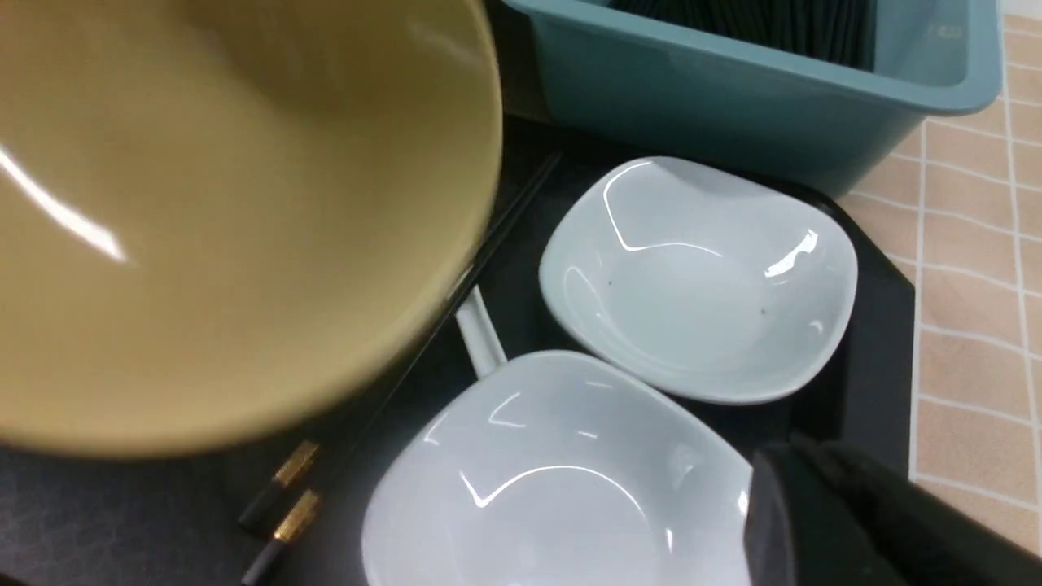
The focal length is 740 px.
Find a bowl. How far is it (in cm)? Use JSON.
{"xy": [700, 267], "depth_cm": 37.3}
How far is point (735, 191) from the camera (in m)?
0.374
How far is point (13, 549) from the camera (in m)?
0.276
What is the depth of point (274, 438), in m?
0.310
